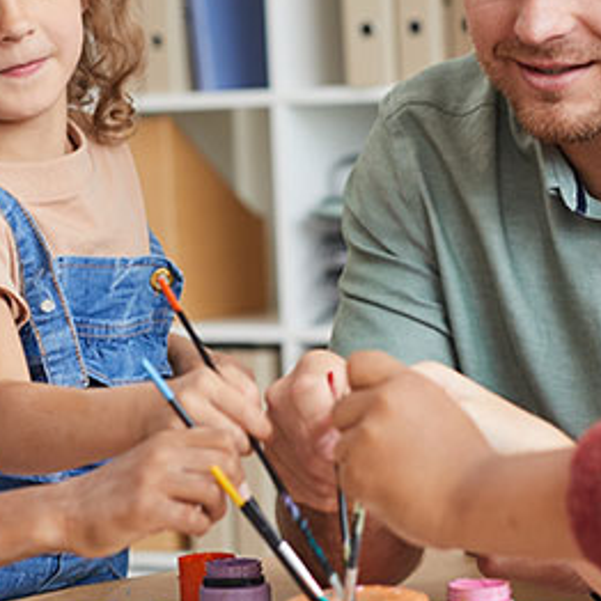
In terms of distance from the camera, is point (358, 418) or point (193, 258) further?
point (193, 258)

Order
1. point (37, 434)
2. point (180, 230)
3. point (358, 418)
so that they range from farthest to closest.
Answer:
point (180, 230) > point (37, 434) > point (358, 418)

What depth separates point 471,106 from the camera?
76.6 inches

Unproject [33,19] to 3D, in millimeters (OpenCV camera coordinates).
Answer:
(-253, -267, 1839)

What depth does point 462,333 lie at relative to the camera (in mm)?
1895

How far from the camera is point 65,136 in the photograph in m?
1.97

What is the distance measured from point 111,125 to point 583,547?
1219 mm

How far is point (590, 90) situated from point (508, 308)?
0.75 ft

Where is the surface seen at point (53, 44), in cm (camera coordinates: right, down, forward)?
(-24, -25, 186)

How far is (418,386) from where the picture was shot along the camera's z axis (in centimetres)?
110

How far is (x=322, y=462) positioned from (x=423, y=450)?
38cm

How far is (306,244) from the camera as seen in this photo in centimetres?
330

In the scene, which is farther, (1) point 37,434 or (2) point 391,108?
(2) point 391,108

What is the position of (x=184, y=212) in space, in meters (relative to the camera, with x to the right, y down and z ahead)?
(-0.20, -0.16, 3.40)

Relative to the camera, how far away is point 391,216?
6.34 feet

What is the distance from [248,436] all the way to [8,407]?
0.32 metres

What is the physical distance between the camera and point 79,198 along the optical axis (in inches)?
75.3

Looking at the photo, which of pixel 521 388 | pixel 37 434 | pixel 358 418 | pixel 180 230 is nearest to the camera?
pixel 358 418

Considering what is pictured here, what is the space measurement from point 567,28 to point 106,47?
543mm

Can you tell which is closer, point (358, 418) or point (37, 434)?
point (358, 418)

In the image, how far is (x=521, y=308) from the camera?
6.09 ft

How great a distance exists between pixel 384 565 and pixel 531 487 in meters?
0.66

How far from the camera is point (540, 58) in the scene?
1.78m
